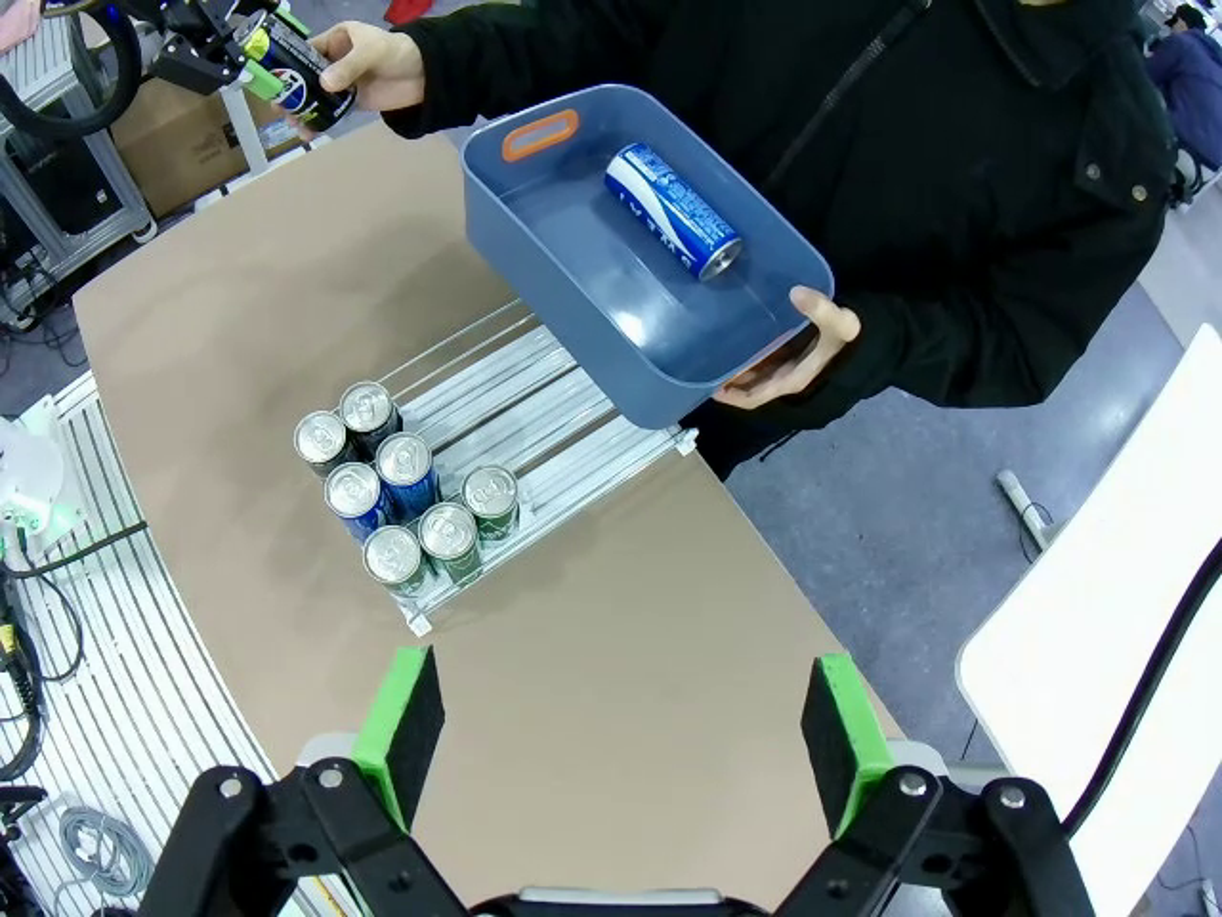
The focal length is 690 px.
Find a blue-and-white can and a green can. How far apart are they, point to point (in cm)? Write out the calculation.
Blue-and-white can: pixel (652, 190), depth ≈ 56.2 cm
Green can: pixel (489, 488), depth ≈ 61.4 cm
Difference in the image plane ≈ 29.7 cm
Depth difference = 61.4 − 56.2 = 5.2 cm
Straight-line distance = √(difference in the image plane² + depth difference²) = √(29.7² + 5.2²) = 30.2 cm
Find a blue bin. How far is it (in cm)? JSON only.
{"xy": [642, 291], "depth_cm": 59.1}
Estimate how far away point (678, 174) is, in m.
0.580
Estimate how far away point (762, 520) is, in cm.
178.1
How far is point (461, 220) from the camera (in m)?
0.863
